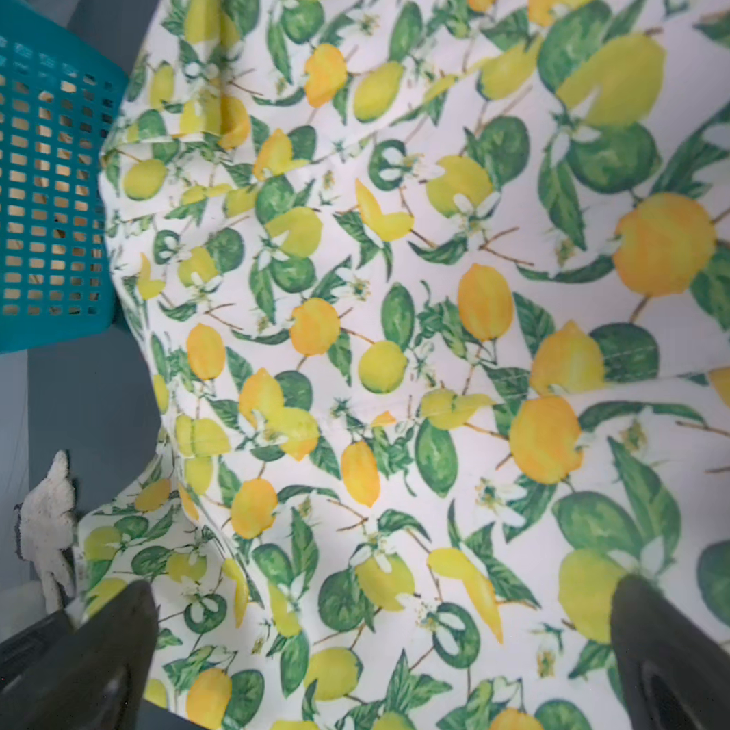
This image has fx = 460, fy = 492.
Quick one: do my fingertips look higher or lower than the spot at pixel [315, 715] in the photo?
Higher
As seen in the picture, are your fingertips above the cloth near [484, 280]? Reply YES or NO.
NO
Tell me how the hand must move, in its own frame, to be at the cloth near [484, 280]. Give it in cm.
Right by 3.5 cm, up by 3.6 cm, forward by 8.2 cm
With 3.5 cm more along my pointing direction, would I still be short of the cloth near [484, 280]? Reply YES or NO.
YES
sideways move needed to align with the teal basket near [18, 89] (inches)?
Left by 9.1 in
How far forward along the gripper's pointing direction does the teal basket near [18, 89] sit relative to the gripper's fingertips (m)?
0.276 m
